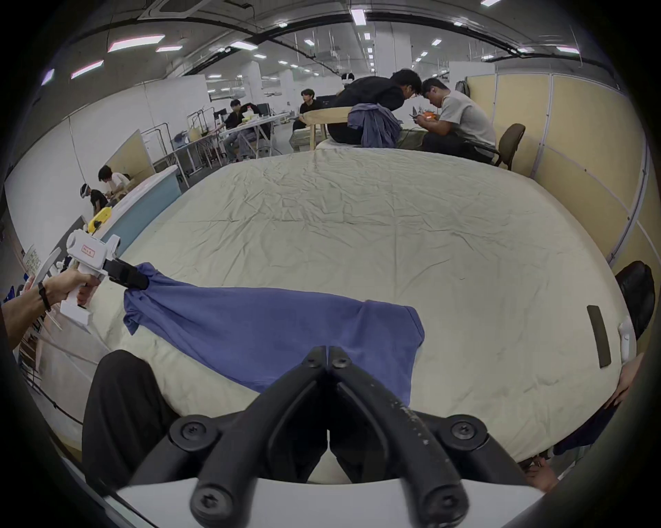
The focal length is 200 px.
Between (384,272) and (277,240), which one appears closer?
(384,272)

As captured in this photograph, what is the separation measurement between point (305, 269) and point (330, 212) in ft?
0.601

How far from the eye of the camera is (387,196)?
49.4cm

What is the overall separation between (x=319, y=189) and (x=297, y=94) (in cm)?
741.3

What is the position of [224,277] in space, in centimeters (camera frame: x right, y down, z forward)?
(-21.1, 2.6, 35.0)

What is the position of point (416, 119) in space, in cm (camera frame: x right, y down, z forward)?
(72.3, -122.1, 124.2)

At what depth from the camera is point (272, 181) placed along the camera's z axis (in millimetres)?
668

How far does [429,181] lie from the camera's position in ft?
1.825

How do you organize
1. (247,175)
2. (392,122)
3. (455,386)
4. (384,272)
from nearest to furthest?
(455,386), (384,272), (247,175), (392,122)

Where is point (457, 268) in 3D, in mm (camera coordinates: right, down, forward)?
(226, 7, 301)

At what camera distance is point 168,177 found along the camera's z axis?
679 millimetres

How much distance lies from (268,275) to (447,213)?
43.6 cm

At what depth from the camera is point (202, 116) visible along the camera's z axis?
338.1cm

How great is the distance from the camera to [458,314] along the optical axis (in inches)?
9.58

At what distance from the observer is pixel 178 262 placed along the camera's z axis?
40.5 centimetres

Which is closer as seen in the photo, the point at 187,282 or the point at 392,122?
the point at 187,282

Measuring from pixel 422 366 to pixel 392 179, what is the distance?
1.814 ft

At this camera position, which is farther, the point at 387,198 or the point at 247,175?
the point at 247,175

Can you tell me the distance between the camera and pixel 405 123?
178.6 centimetres

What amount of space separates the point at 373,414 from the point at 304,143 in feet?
7.474

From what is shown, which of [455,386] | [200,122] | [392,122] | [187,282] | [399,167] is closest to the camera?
[455,386]

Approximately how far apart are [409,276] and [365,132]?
964mm

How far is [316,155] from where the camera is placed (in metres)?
0.863
